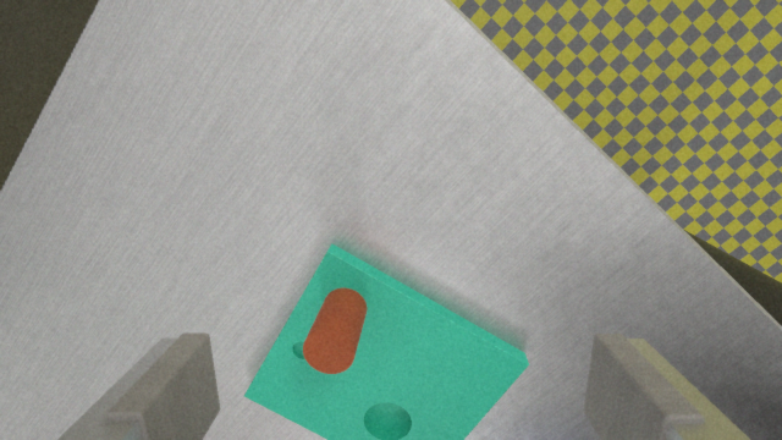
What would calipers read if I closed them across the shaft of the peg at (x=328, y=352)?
Approximately 2.6 cm.
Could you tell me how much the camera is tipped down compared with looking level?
Approximately 71°.
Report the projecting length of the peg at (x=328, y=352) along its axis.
Approximately 4.2 cm.
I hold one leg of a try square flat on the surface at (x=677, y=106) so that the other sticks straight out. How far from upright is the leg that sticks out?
Approximately 0°.
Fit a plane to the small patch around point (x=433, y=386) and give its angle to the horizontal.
Approximately 0°.
